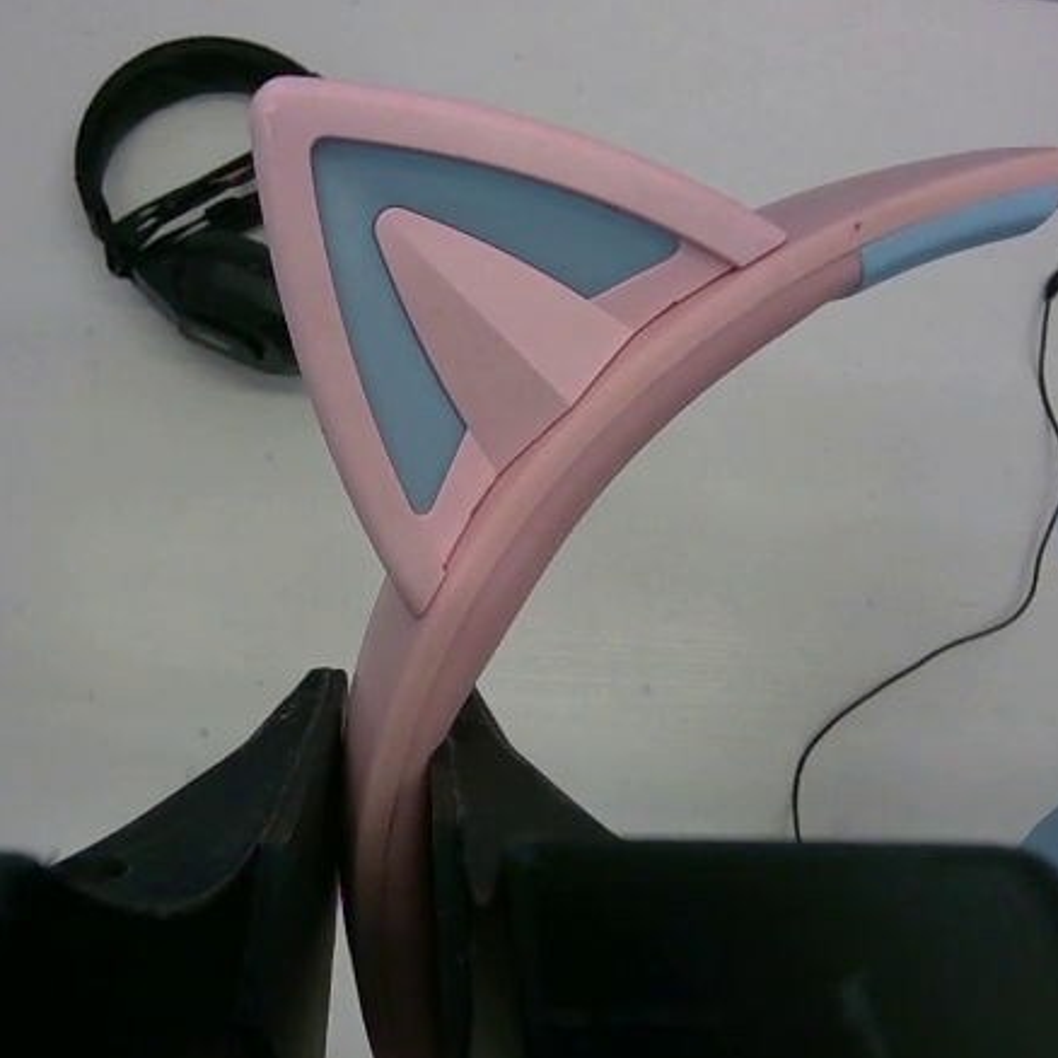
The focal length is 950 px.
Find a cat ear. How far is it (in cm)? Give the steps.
Pixel: (469, 252)
Opposite edges: (258, 94), (574, 399)
Span in the image = √((574 - 258)² + (399 - 94)²) = 439 px
True span ≈ 4.0 cm
Depth = focal length × true span / span in the image = 950 × 4.0 / 439 = 8.7 cm
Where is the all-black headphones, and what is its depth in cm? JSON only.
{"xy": [184, 247], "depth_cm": 48.0}
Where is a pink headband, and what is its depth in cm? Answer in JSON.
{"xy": [559, 361], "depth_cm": 9.1}
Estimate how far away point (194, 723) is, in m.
0.49
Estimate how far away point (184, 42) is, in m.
0.53
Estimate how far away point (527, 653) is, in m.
0.52
